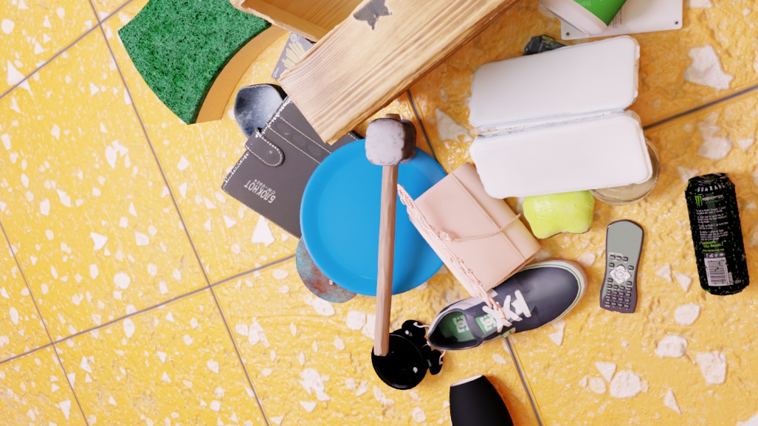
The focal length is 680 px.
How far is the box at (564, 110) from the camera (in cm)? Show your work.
Edges: (469, 147), (654, 147)
True size ≈ 21.8 cm
Size in the image = 654 - 469 = 185 px
Depth = focal length · true size / size in the image = 680 · 21.8 / 185 = 80.1 cm
